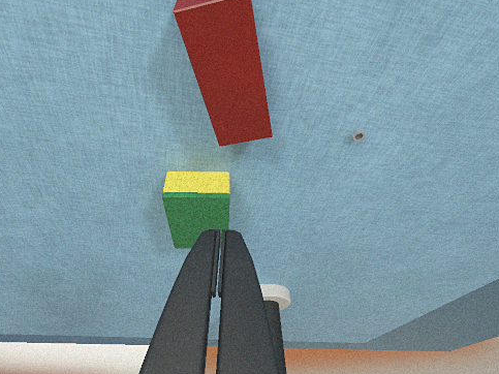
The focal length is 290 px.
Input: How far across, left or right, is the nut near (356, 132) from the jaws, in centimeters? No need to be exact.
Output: Right: 10cm.
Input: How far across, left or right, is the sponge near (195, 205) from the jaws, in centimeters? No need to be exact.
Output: Left: 4cm.
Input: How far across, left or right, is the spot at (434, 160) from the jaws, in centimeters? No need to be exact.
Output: Right: 19cm.
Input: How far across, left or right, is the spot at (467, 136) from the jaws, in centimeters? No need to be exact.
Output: Right: 21cm.
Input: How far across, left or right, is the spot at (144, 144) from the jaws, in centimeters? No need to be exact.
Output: Left: 8cm.
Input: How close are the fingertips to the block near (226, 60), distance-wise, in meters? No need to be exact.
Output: 0.11m.
